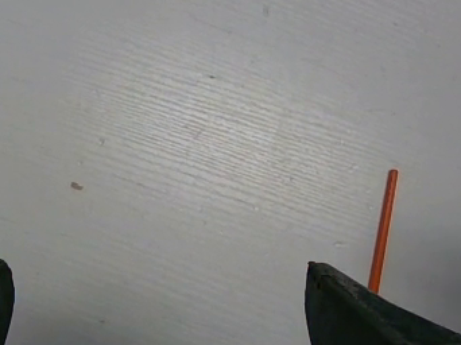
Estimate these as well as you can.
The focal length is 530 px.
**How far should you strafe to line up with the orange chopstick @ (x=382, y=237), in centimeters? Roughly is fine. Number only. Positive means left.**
-13

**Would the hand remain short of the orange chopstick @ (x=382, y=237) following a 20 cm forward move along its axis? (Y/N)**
N

